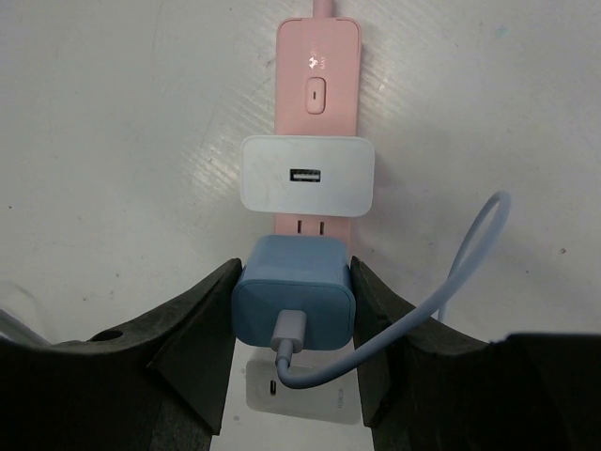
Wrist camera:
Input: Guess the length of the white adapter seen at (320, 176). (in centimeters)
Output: 5.3
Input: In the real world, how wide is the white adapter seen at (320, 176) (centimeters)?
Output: 3.0
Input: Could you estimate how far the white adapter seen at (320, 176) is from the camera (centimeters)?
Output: 14.6
